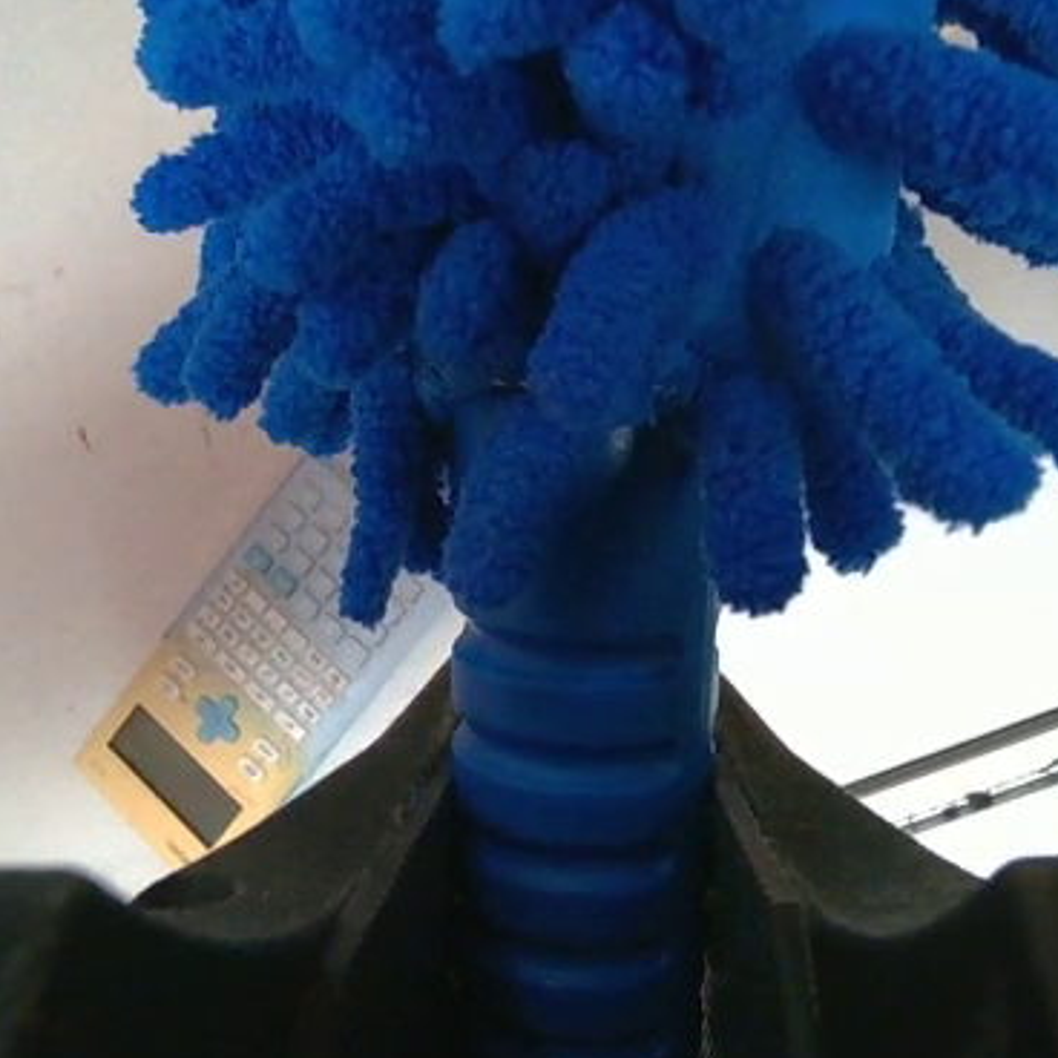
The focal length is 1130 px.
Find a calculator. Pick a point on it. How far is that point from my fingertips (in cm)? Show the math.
Where the fingertips would meet: at (579, 681), depth ≈ 14.9 cm
Calculator: at (263, 674), depth ≈ 42.5 cm
Forward = object depth - fingertip depth = 42.5 - 14.9 = 27.6 cm
Right of the fingertips ≈ -12.2 cm
Down from the fingertips ≈ 3.1 cm
Distance = sqrt(forward^2 + right^2 + down^2) = sqrt(27.6^2 + (-12.2)^2 + 3.1^2) = 30.3 cm
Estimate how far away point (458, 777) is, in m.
0.106
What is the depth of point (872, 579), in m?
0.390
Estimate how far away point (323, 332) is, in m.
0.093
